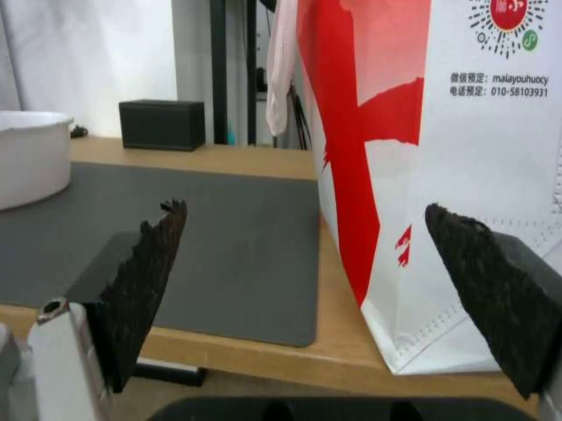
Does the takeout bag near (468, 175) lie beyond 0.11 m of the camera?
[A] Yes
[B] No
[A]
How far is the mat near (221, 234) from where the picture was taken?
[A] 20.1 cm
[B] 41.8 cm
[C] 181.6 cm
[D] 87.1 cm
[B]
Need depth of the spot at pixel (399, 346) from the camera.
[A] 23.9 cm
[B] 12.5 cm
[A]
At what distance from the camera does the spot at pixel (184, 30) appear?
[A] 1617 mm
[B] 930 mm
[B]
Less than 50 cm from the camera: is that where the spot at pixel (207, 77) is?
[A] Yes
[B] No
[B]
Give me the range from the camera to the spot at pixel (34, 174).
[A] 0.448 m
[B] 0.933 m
[A]
